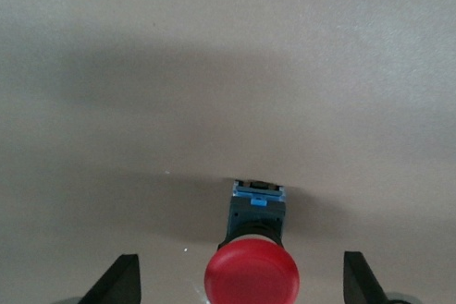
depth reading for the red button (inches): 6
